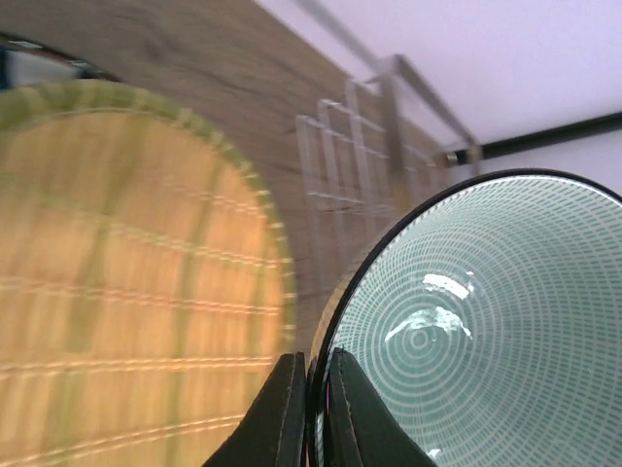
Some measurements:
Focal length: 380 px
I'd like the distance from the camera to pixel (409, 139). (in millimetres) 627 mm
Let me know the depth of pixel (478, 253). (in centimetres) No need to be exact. 13 cm
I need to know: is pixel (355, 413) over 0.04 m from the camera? Yes
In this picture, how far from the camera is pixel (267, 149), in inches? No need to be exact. 12 in
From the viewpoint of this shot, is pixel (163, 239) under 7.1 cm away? No
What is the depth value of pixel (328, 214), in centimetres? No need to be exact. 37 cm
